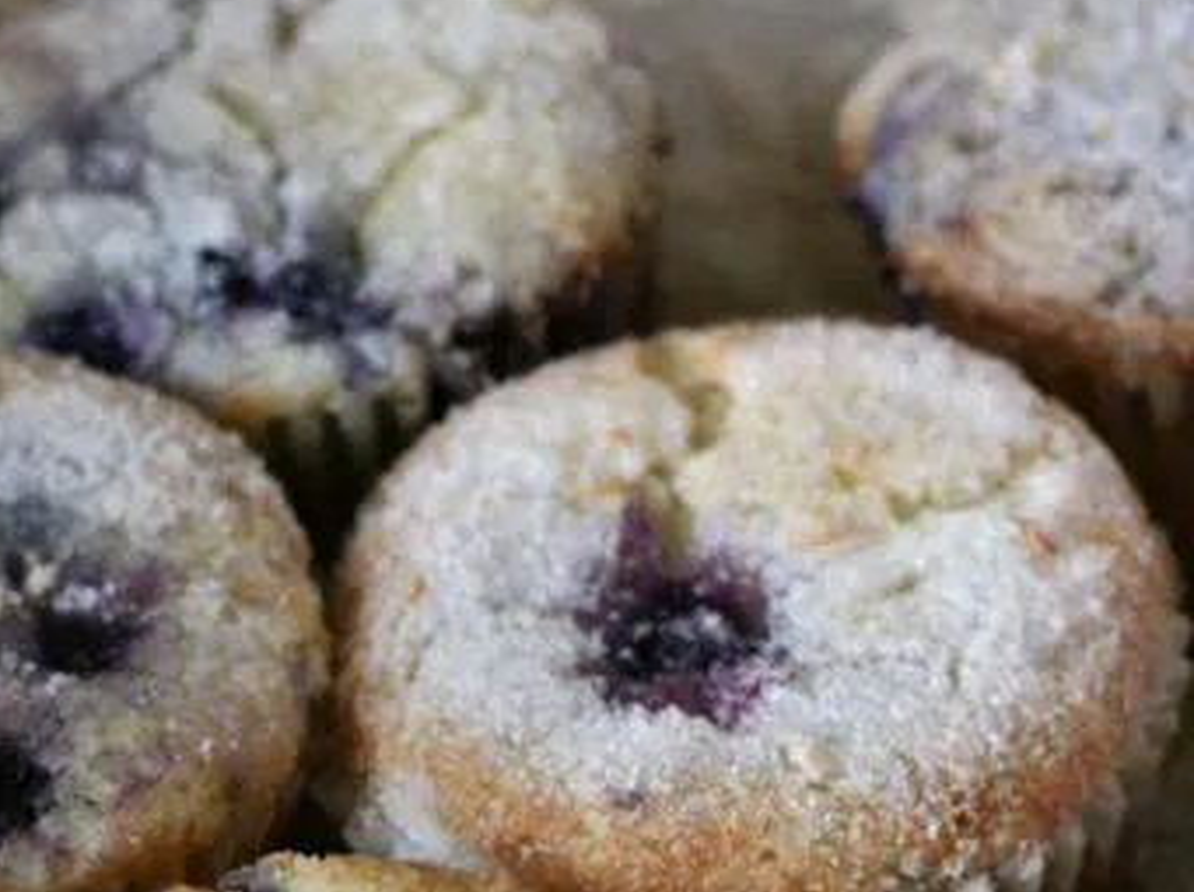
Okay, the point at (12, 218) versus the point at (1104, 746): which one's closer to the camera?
the point at (1104, 746)

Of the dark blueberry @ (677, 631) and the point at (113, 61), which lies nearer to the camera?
the dark blueberry @ (677, 631)

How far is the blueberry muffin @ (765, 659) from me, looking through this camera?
approximately 0.294 m

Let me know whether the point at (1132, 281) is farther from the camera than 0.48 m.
no

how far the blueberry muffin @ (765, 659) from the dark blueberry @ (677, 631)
approximately 0.008 m

